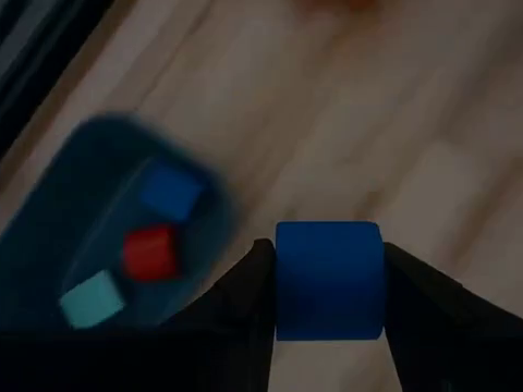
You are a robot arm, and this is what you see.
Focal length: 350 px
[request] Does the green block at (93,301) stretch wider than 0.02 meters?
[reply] yep
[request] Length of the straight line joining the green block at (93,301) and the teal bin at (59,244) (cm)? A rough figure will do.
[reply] 4 centimeters
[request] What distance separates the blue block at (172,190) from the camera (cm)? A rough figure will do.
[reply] 23 centimeters
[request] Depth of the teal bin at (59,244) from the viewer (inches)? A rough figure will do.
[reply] 9 inches
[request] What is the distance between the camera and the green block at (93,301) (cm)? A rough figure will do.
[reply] 23 centimeters
